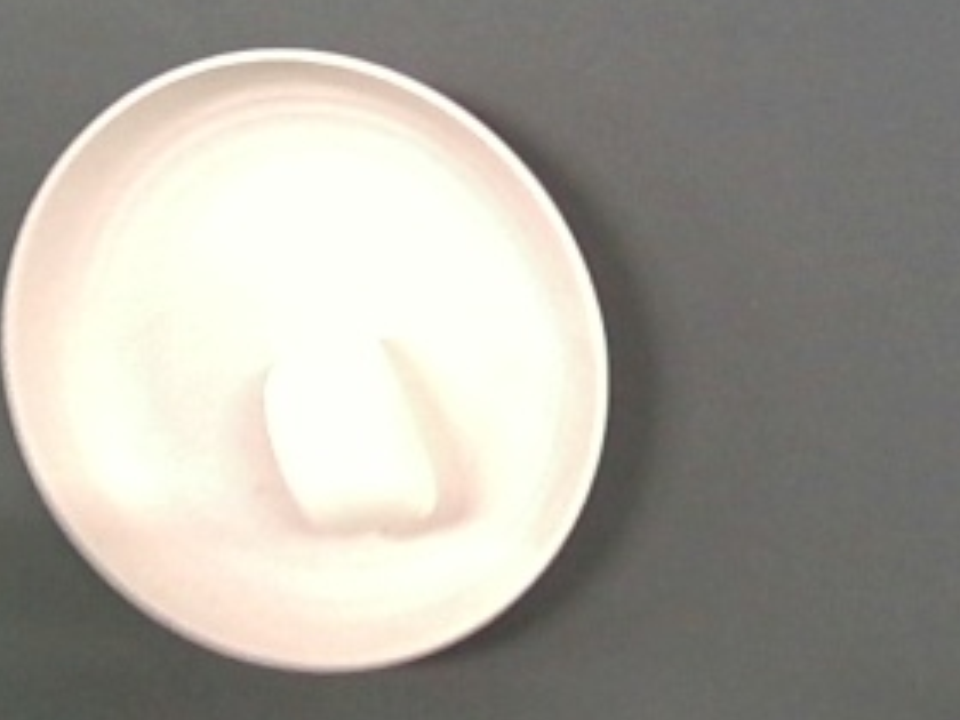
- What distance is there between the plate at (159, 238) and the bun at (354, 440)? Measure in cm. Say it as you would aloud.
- nine centimetres
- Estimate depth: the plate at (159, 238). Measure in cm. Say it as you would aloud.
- forty-two centimetres
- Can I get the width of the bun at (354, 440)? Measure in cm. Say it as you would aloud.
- five centimetres
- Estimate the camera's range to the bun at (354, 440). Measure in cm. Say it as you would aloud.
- forty-two centimetres
